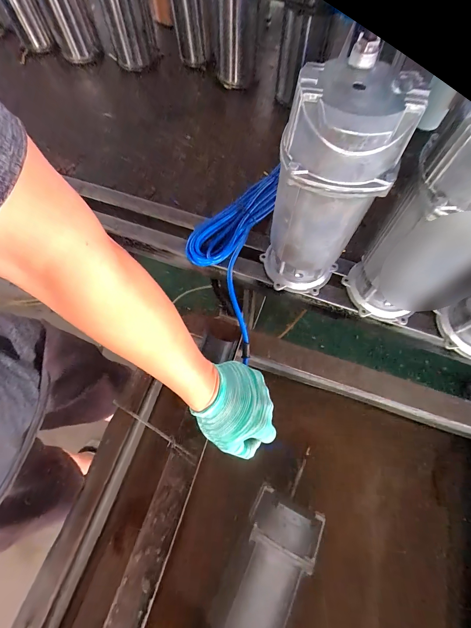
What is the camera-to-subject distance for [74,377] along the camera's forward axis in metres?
0.49

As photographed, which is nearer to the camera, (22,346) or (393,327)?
(22,346)

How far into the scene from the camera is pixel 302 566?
42.6 cm

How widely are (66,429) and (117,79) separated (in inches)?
48.70

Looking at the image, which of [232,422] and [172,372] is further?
[232,422]

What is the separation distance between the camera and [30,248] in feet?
0.57

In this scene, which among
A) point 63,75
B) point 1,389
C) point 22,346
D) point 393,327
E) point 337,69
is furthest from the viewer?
point 63,75

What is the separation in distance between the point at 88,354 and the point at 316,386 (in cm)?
44.2

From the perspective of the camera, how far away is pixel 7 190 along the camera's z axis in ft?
0.51

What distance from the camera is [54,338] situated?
481 millimetres

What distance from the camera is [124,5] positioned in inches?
28.25

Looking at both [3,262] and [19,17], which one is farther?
[19,17]

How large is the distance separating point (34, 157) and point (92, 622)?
0.77m

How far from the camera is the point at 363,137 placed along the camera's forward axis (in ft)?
0.83

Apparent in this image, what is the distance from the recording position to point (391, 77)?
10.72 inches

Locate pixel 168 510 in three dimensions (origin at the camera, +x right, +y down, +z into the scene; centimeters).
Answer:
(-9.2, 26.8, 38.2)

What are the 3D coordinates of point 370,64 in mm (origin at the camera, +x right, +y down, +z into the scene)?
(135, -249, 280)

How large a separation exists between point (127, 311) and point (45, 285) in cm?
5.9

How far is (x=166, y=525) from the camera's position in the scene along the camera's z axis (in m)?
0.37

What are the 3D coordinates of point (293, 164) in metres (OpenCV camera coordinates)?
(0.062, -0.161, 0.302)

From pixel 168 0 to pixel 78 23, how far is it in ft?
0.86

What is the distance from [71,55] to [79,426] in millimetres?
1261

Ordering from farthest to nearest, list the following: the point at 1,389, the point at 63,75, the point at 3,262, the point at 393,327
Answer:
the point at 63,75 → the point at 393,327 → the point at 1,389 → the point at 3,262
